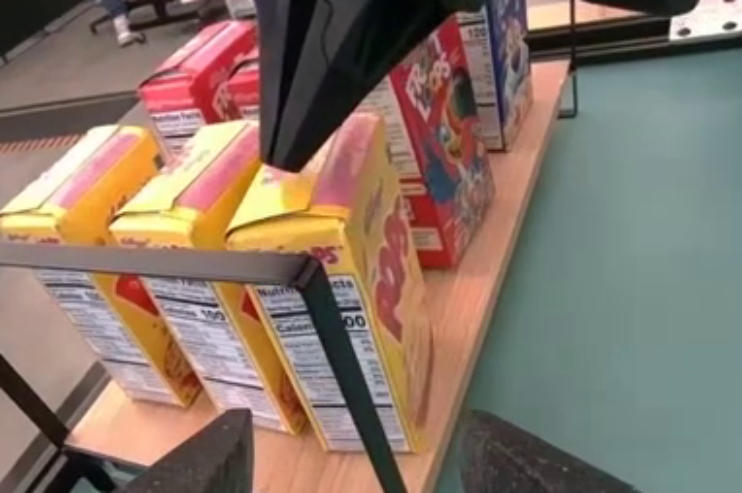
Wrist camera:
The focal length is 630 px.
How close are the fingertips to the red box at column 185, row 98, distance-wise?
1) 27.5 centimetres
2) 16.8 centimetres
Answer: 1)
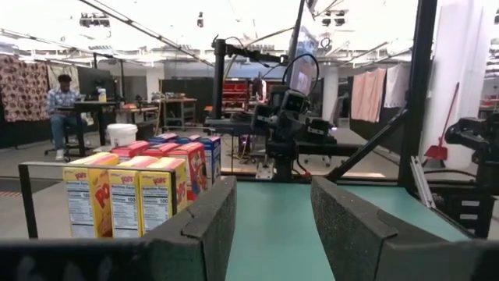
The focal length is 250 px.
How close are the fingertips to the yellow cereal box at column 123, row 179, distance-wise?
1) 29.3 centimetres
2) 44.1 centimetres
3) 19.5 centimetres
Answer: 1)
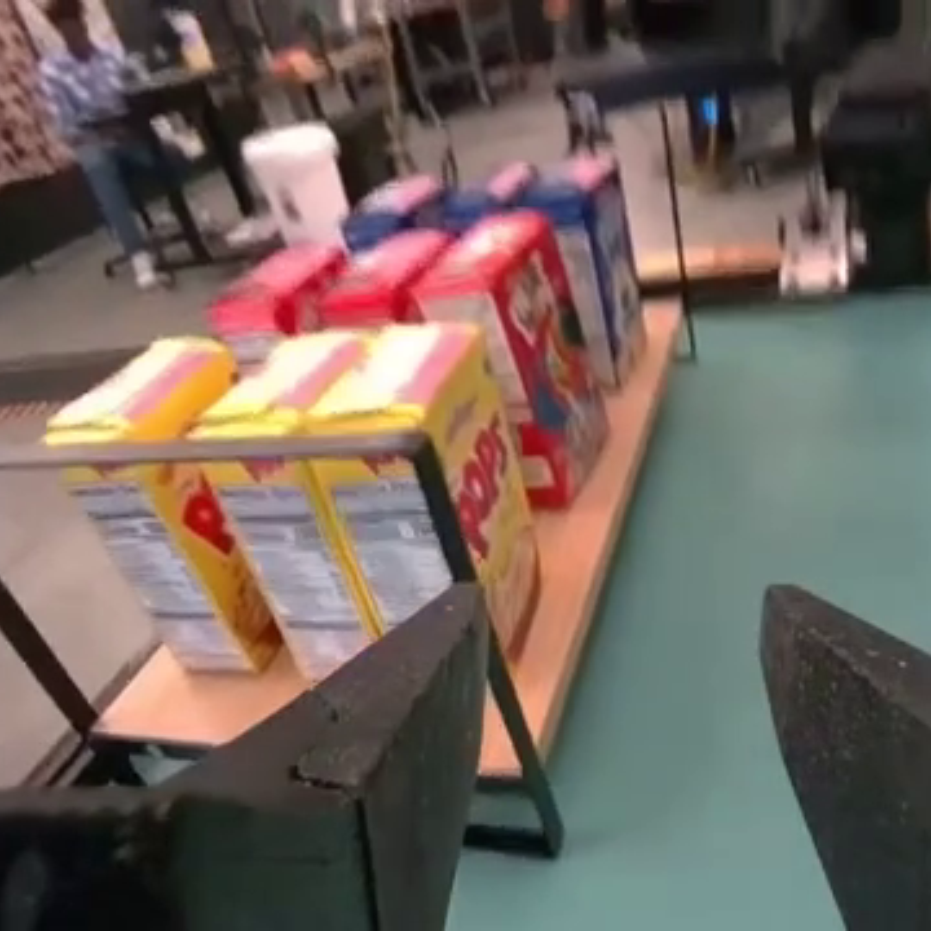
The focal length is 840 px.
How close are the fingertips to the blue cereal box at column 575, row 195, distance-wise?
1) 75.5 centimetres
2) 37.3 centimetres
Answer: 2)
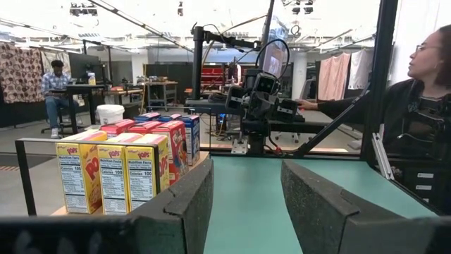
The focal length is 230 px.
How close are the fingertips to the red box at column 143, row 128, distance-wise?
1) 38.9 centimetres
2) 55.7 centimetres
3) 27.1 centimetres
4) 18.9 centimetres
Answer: 1)
